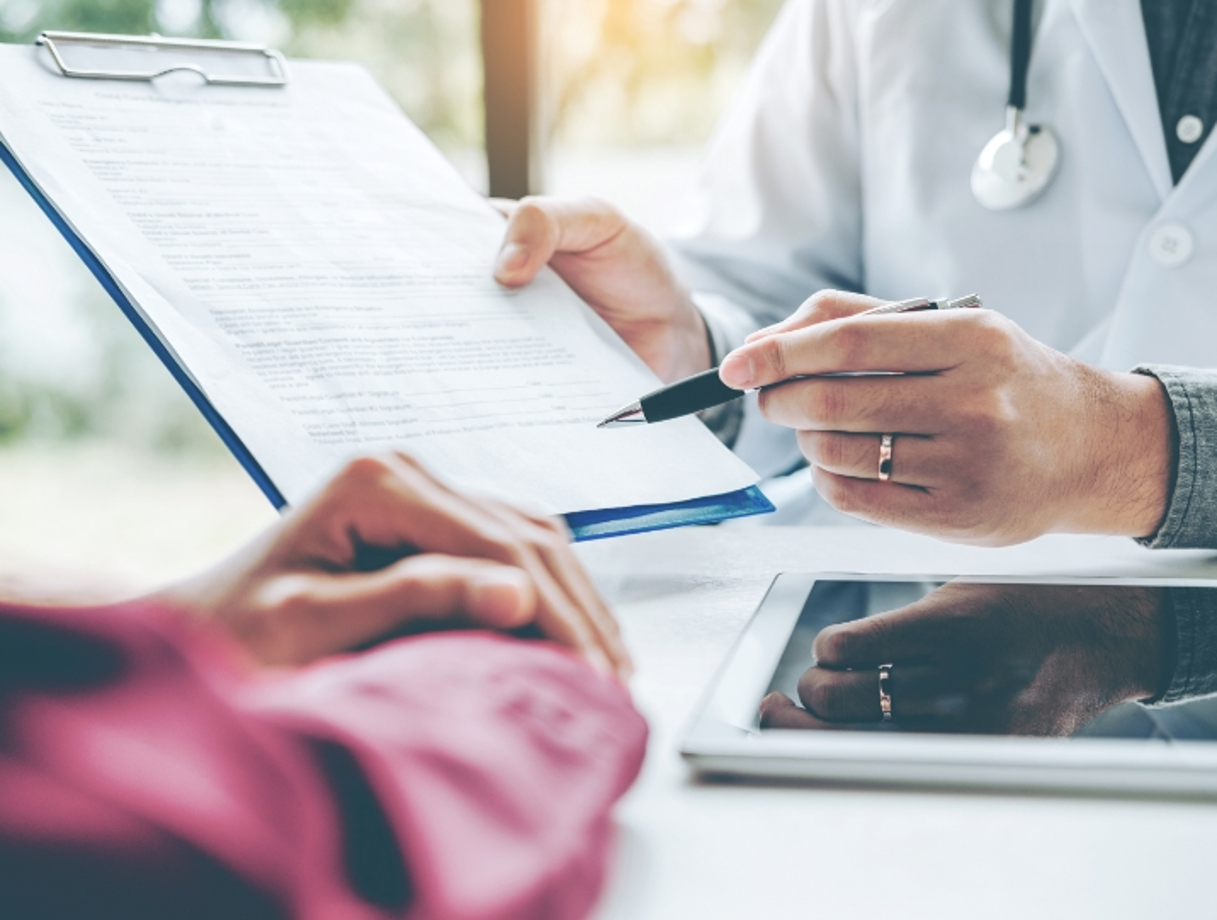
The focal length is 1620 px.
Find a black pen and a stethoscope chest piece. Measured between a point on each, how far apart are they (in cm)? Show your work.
Black pen: pixel (723, 393), depth ≈ 54.8 cm
Stethoscope chest piece: pixel (1015, 164), depth ≈ 74.6 cm
Difference across the image ≈ 18.7 cm
Depth difference = 74.6 − 54.8 = 19.8 cm
Distance = √(difference across the image² + depth difference²) = √(18.7² + 19.8²) = 27.2 cm
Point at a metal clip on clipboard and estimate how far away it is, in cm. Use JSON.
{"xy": [165, 58], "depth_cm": 61.9}
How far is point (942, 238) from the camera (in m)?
0.780
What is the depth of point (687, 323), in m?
0.734
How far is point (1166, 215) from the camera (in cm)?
70.8
